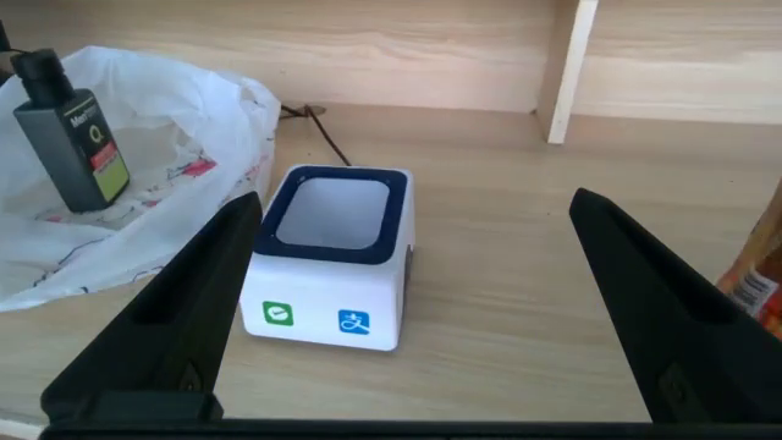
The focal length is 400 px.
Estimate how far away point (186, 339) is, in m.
0.075
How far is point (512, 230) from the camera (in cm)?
35.0
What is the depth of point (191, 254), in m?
0.090
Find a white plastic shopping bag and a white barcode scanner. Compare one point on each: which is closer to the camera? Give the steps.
White plastic shopping bag: pixel (238, 110), depth ~ 44.6 cm
White barcode scanner: pixel (330, 264), depth ~ 22.7 cm
Compare the depths: 22.7 < 44.6
Answer: white barcode scanner
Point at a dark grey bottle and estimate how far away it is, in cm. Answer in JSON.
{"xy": [71, 139], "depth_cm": 35.3}
